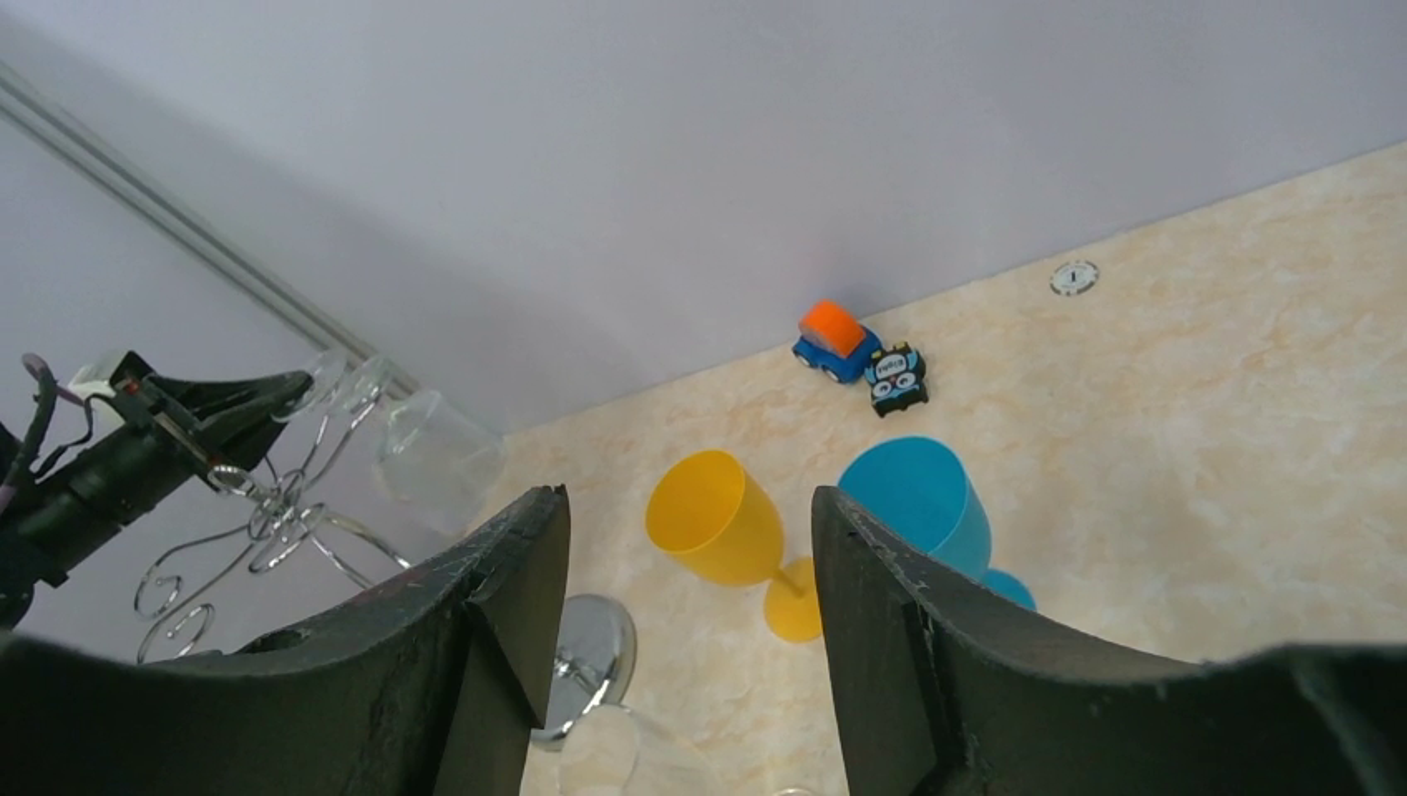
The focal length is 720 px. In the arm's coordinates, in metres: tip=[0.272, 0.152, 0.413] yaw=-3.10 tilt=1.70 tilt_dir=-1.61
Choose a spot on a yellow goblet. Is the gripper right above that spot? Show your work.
Yellow goblet: at (725, 559)
Where the gripper would land: below the picture
Gap right in the picture ≈ -0.141 m
Gap up in the picture ≈ 0.197 m
Picture right, in the arm's axes = (cos(yaw), sin(yaw)) = (cos(-3.10), sin(-3.10)) = (-0.999, -0.042)
Picture up, in the arm's axes = (-sin(yaw), cos(yaw)) = (0.042, -0.999)
Move = gap right × picture right + gap up × picture up = -0.141 × (-0.999, -0.042) + 0.197 × (0.042, -0.999) = (0.149, -0.191) m
New position = tip + move = (0.272, 0.152) + (0.149, -0.191) = (0.421, -0.039) m
Distance to move = √(0.149² + (-0.191)²) = 0.242 m
Lined up (within 0.02 m)? 0.242 ≥ 0.02, so no
